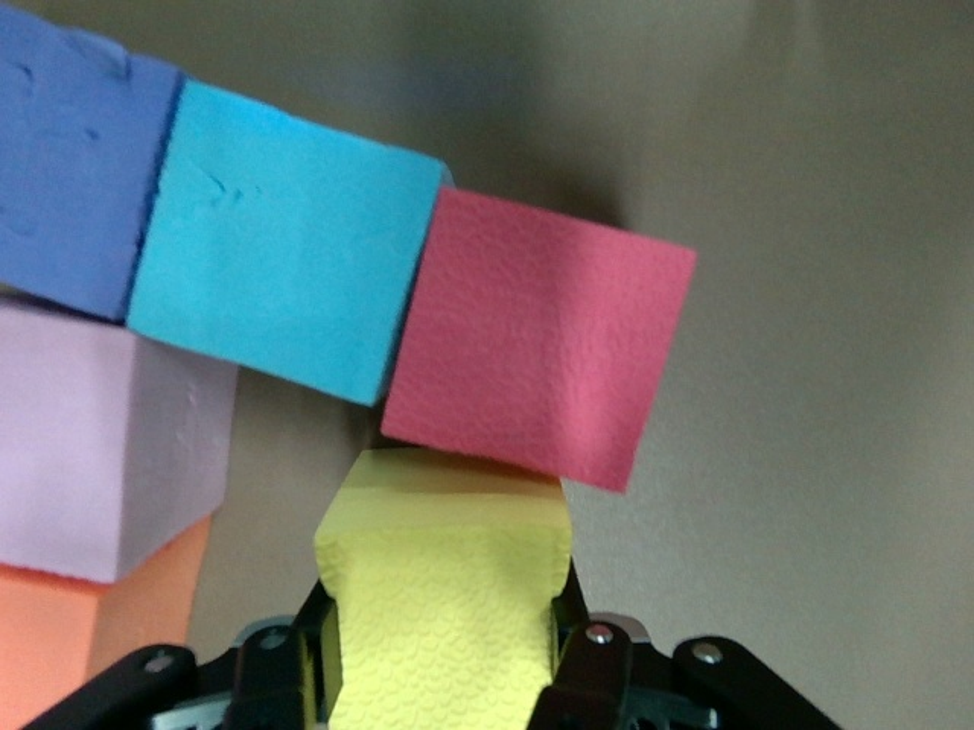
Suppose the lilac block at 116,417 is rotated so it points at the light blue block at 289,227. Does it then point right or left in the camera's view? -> right
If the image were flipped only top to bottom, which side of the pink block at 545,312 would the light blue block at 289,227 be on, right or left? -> left
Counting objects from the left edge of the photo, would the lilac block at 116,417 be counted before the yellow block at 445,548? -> yes
